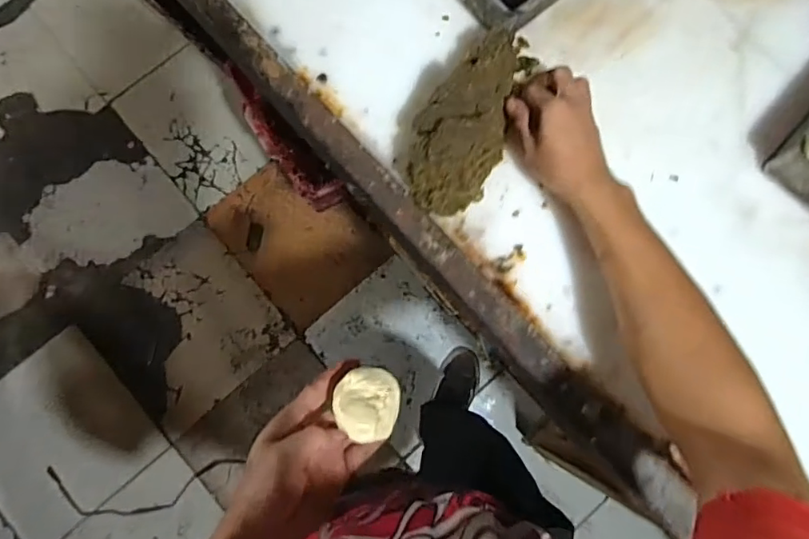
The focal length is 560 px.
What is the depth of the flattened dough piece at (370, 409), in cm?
43.6
